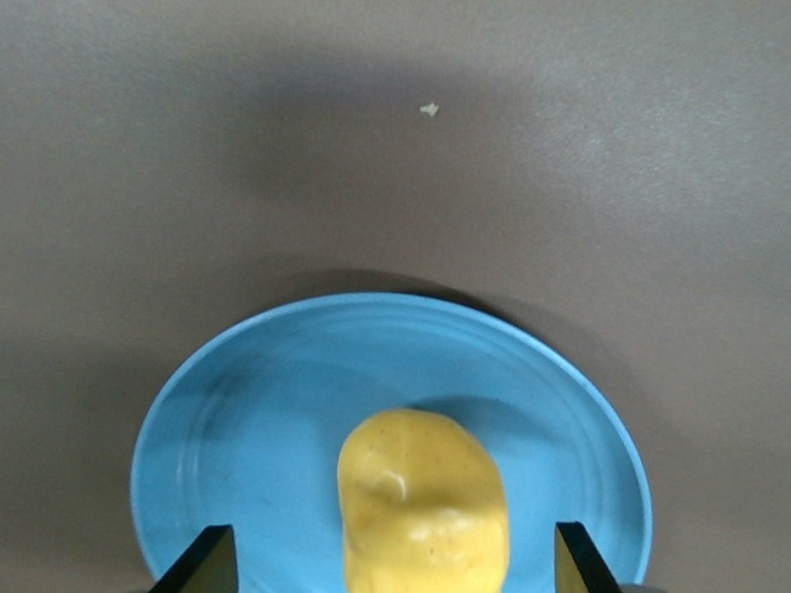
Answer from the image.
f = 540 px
the plate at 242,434 vert. offset from the gripper axis, wrist cam (metres): up 0.015
the plate left/right of gripper: left
gripper translation to the lumpy yellow potato (metres): right 0.007, up 0.011, forward 0.011
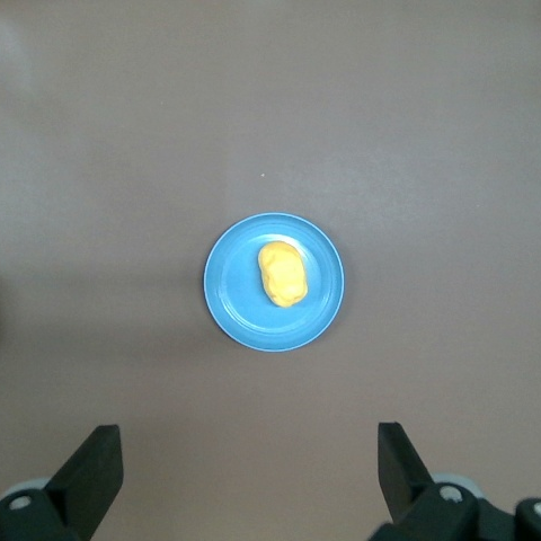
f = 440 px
the lumpy yellow potato vert. offset from the gripper axis, wrist cam (metres): up 0.017
the lumpy yellow potato left/right of gripper: right
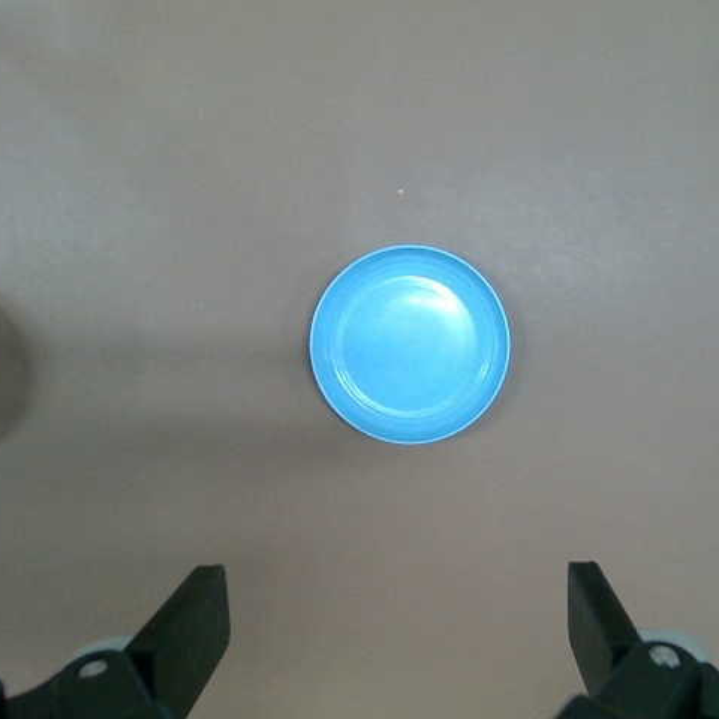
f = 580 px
the plate at 411,328 vert. offset from the gripper axis, wrist cam (metres): up 0.044
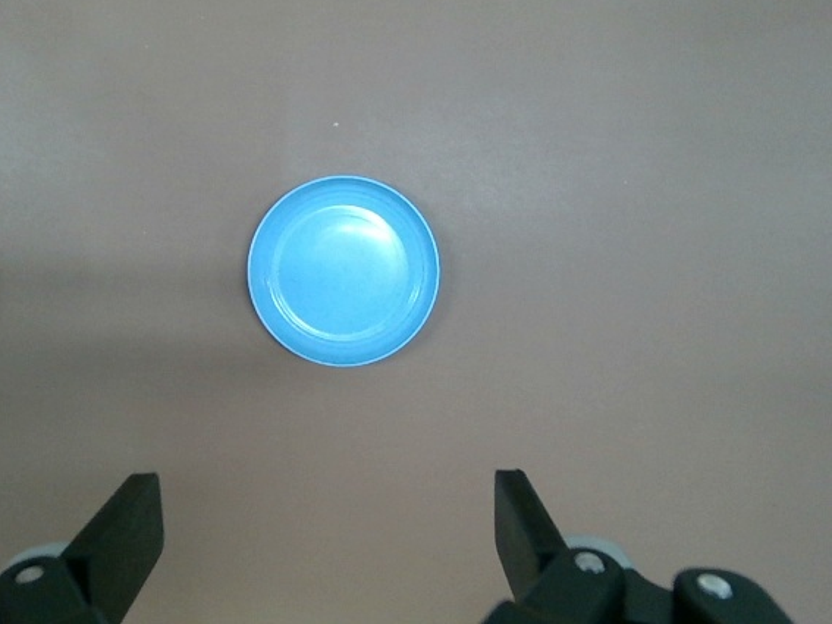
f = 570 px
the plate at 344,263 vert. offset from the gripper axis, wrist cam (metres): up 0.020
